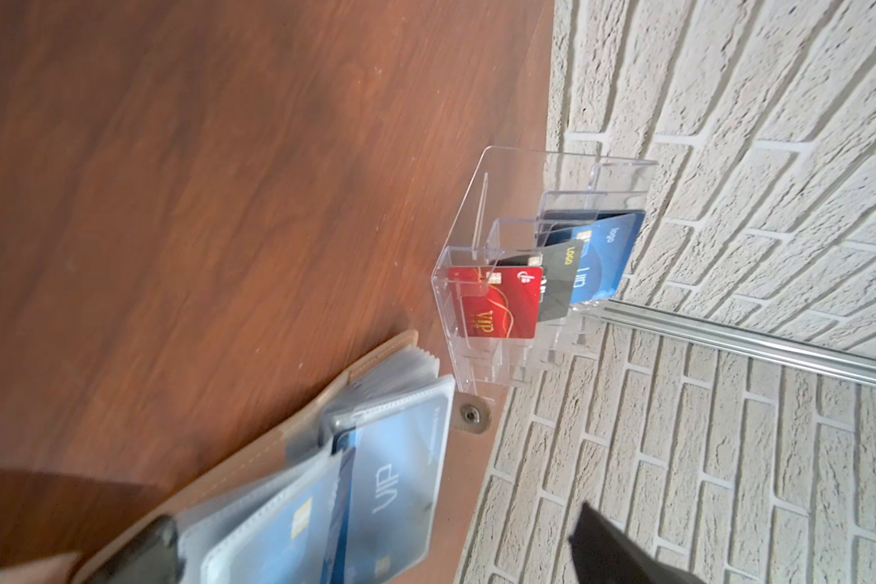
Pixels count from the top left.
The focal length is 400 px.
The gripper needs to line up with the red VIP card near (501,292); what side-to-side move does that take?
[a] right: 7.7 cm
[b] left: 7.7 cm
Answer:
a
The gripper needs to line up with the blue VIP card near (608,237); what side-to-side move does that take?
[a] left: 14.0 cm
[b] right: 14.0 cm
Answer:
b
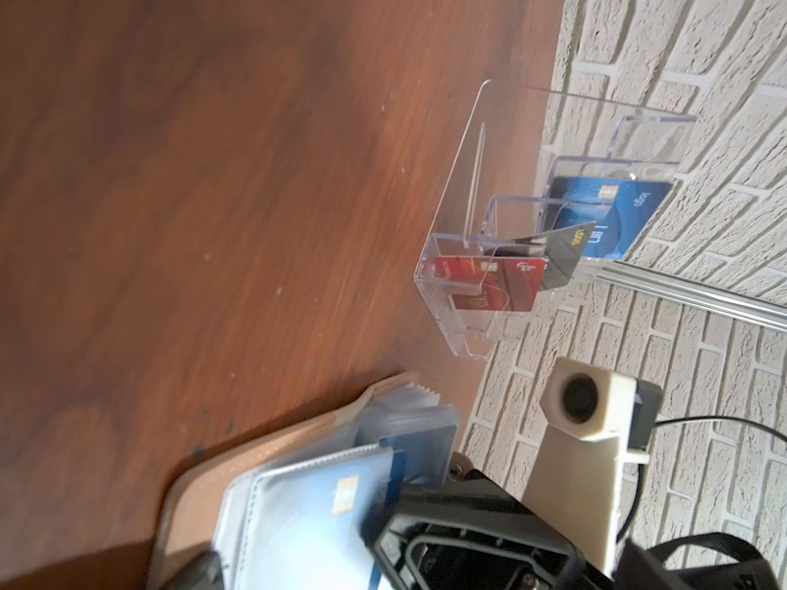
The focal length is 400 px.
The gripper needs to line up with the blue credit card near (635,196); what side-to-side move does that take?
[a] left: 10.6 cm
[b] right: 10.6 cm
Answer:
b
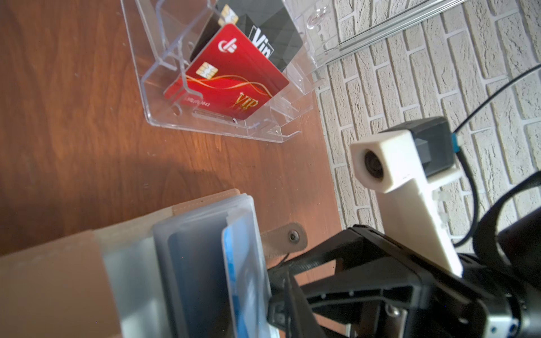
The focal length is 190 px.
The gripper needs to line up with the black VIP card near (262,18); what side-to-side move does that take?
Answer:
left: 0.2 cm
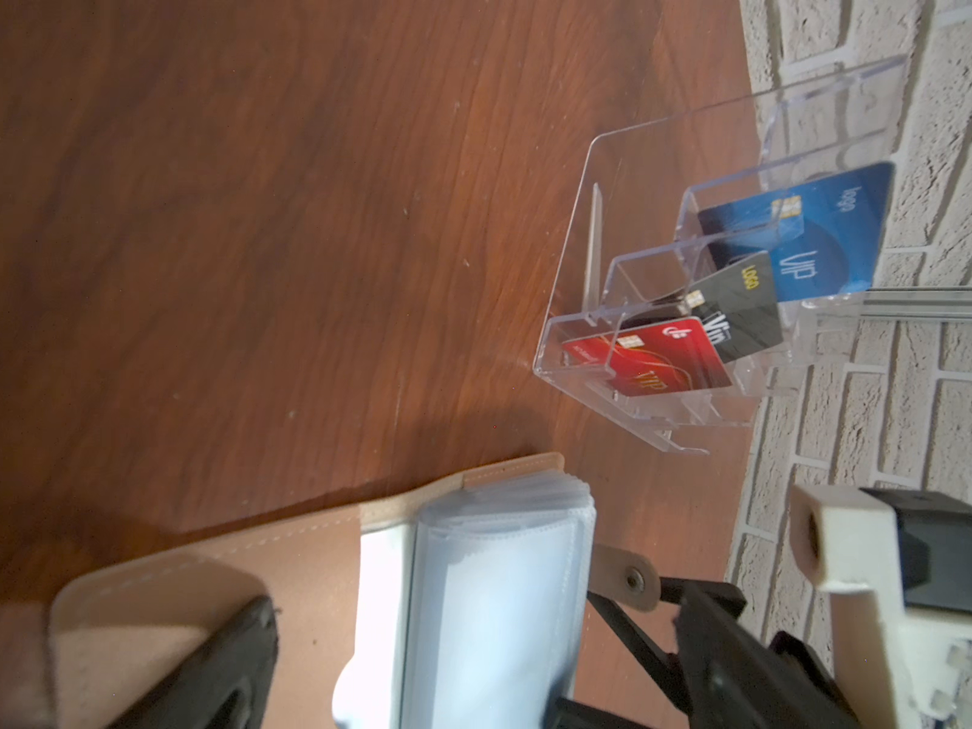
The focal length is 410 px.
The gripper needs to line up with the red VIP card near (665,358); what side-to-side move does that take?
[a] right: 8.0 cm
[b] left: 8.0 cm
Answer:
a
